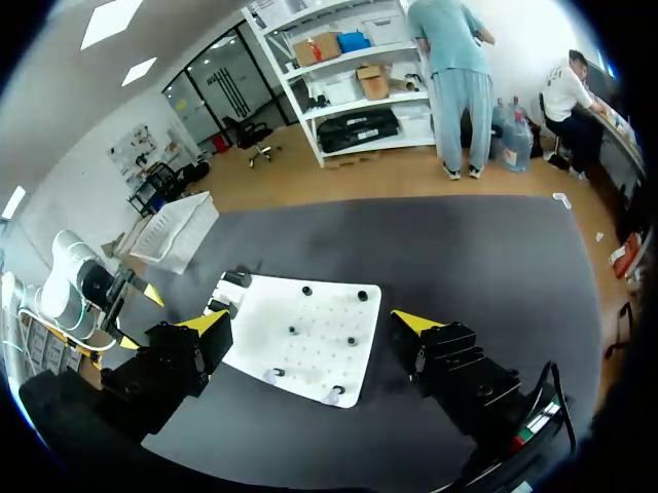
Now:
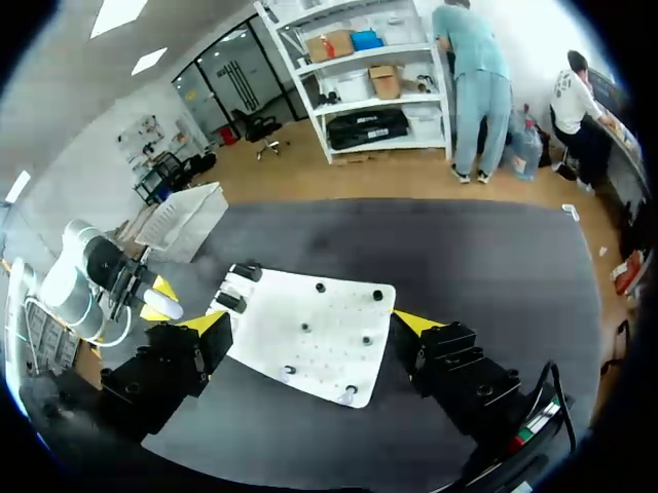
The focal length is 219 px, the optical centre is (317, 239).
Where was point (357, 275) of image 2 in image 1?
[345, 277]
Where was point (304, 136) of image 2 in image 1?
[296, 140]
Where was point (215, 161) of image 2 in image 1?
[208, 170]
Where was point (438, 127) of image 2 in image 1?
[428, 125]
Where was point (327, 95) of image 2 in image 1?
[316, 98]
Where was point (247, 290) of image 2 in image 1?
[237, 296]
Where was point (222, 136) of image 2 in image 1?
[214, 144]
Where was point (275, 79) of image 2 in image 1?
[264, 85]
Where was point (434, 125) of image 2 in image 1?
[424, 123]
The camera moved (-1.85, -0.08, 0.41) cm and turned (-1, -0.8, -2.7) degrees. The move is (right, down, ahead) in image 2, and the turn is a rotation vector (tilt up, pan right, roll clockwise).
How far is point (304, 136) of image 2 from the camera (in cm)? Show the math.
Same point in image 1: (296, 140)
Lens distortion: too large to triangulate
Estimated depth ~ 286.9 cm
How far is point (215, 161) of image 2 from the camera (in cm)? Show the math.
Same point in image 1: (208, 170)
Lens distortion: too large to triangulate
Estimated depth ~ 366.2 cm
